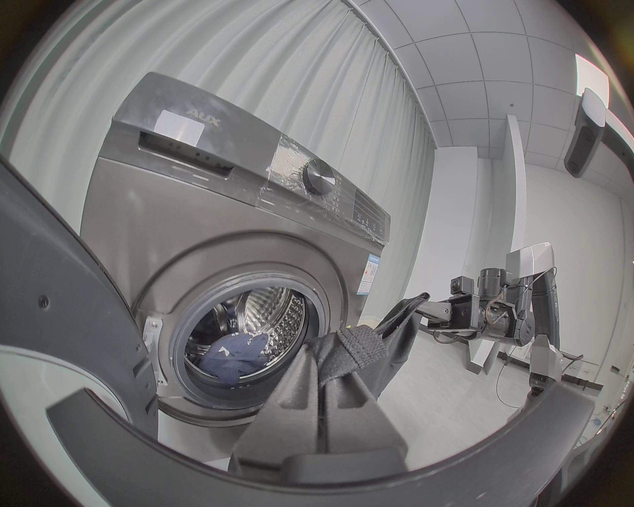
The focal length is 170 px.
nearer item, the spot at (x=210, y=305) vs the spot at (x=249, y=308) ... The spot at (x=210, y=305).
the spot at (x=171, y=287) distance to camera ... 0.18 metres.
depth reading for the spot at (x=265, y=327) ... 0.54 metres.
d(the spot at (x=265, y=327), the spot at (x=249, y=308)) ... 0.09 metres.
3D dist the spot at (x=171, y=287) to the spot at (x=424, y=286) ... 2.44 metres.
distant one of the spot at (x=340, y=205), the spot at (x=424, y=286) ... The spot at (x=424, y=286).
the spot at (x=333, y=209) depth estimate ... 0.31 metres.
